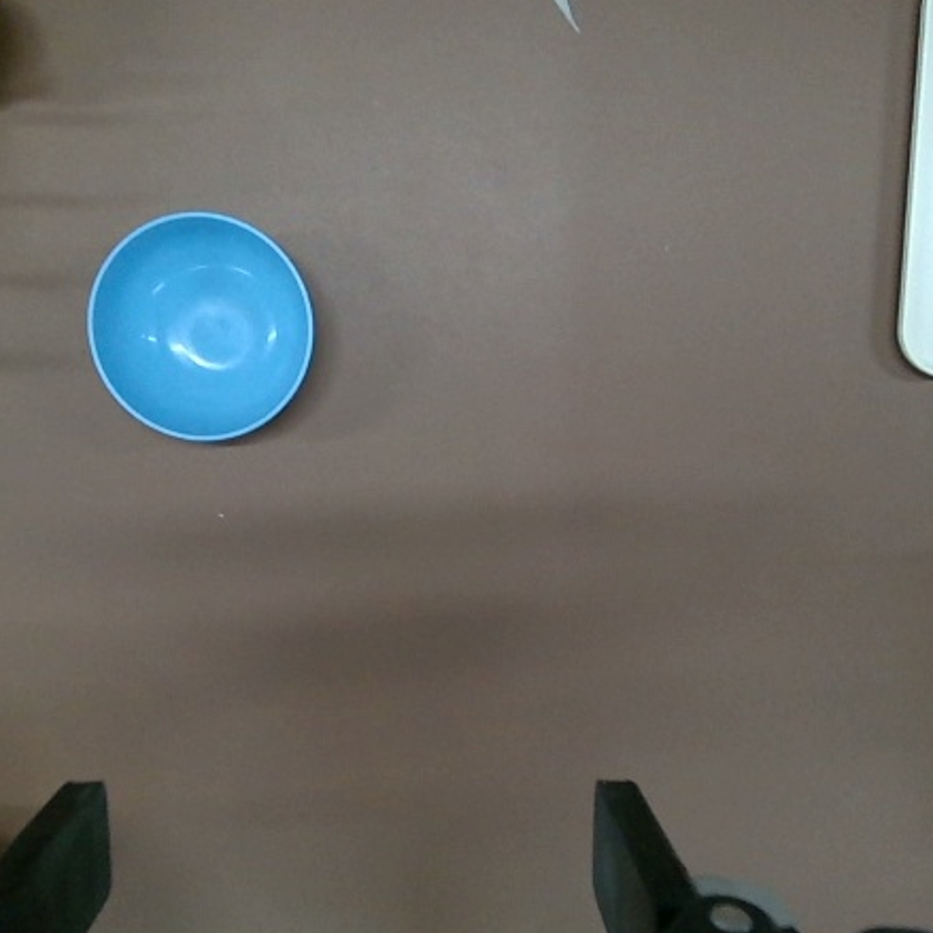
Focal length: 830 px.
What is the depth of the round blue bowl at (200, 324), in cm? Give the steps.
True size ≈ 14.0 cm
Edge pixels: (201, 213), (201, 443)
Size in pixels = 443 - 213 = 230 px
Depth = focal length × true size / size in pixels = 830 × 14.0 / 230 = 50.5 cm
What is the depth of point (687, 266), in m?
0.541
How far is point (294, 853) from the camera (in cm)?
61.0
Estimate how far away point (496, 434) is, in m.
0.558
